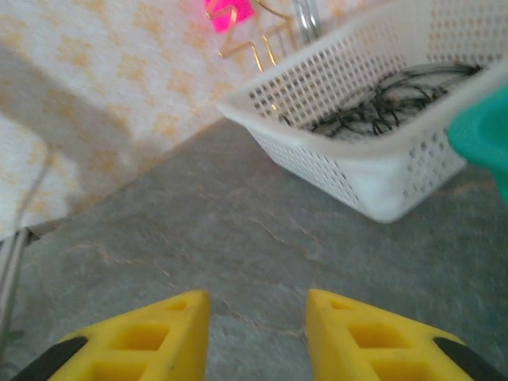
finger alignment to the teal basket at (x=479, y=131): 11.4 centimeters to the right and 3.0 centimeters up
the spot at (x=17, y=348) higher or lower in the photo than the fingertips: lower
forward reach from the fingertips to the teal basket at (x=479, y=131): 8.6 centimeters
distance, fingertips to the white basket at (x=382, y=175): 14.9 centimeters
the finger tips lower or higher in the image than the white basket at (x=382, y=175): lower
